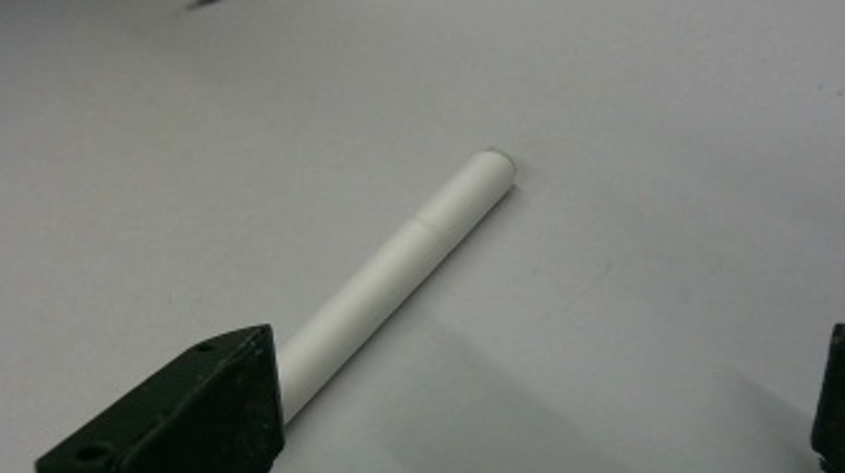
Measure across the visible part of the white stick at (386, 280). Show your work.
Actual size ~ 1.4 cm
Opposite edges: (367, 261), (406, 300)
Apparent size = sqrt((406 - 367)**2 + (300 - 261)**2) = 55 px
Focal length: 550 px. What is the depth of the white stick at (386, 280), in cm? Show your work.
Distance = focal length * actual size / apparent size = 550 * 1.4 / 55 = 14.0 cm
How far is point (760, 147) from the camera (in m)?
0.140
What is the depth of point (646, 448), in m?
0.110
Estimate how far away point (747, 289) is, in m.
0.122
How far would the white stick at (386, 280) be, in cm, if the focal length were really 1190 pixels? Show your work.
Distance = focal length * actual size / apparent size = 1190 * 1.4 / 55 = 30.3 cm
